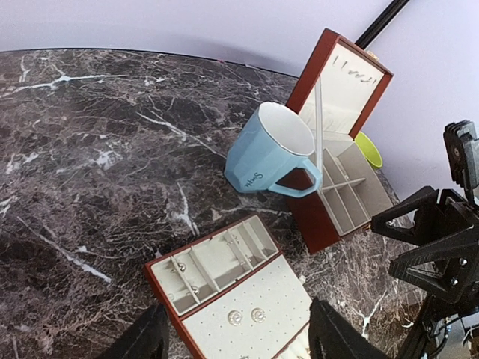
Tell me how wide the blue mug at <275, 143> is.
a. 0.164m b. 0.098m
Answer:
b. 0.098m
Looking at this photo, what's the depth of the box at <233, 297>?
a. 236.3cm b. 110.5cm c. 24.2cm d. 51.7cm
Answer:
c. 24.2cm
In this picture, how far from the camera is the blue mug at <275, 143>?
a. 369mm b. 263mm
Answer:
b. 263mm
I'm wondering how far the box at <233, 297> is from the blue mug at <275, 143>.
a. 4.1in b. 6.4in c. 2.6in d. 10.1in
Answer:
b. 6.4in
